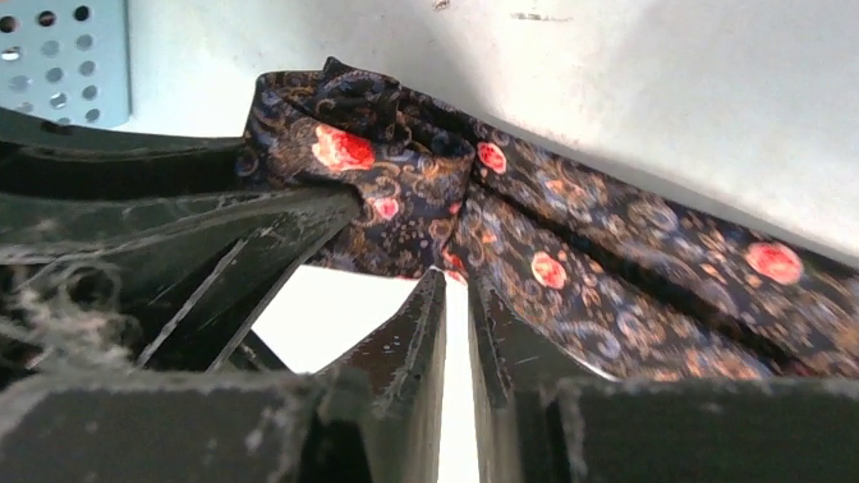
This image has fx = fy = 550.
- How far must the arm move sideways so the gripper is aligned with the light-blue plastic basket at (27, 9)?
- left: 18.6 cm
